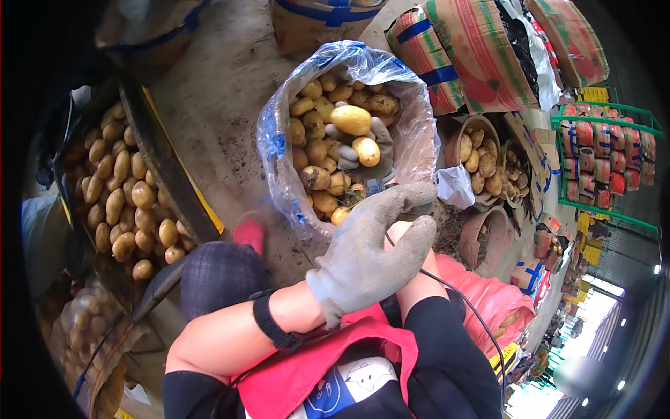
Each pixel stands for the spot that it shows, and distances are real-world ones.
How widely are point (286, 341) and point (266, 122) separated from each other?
0.467 m

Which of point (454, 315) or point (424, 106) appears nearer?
point (454, 315)

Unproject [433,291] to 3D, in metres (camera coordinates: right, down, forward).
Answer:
(0.140, 0.117, 0.324)

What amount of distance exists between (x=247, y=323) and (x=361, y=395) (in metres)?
0.146

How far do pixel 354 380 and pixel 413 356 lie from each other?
0.080 meters

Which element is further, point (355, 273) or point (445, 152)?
point (445, 152)

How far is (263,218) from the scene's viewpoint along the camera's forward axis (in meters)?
0.634

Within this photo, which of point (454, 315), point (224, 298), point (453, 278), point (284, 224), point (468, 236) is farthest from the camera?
point (468, 236)

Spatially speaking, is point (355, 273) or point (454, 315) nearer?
point (355, 273)

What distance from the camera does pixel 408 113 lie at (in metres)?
0.541

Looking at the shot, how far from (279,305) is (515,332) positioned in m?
0.932

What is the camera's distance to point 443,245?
3.146ft

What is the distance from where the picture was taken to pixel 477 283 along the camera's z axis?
71.9cm

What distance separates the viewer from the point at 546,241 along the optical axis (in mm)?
1382

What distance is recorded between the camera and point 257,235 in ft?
1.993

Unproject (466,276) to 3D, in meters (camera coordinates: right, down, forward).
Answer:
(0.499, 0.236, 0.797)

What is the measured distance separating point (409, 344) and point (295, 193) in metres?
0.340

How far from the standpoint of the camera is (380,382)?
19.1 centimetres

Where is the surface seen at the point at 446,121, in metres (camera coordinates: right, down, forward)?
(0.421, -0.430, 0.792)

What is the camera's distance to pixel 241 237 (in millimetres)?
590

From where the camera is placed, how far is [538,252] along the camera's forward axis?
1.636 metres

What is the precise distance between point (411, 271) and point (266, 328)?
0.474 ft

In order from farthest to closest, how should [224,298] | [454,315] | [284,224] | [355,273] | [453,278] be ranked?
[453,278] > [284,224] > [454,315] > [224,298] > [355,273]
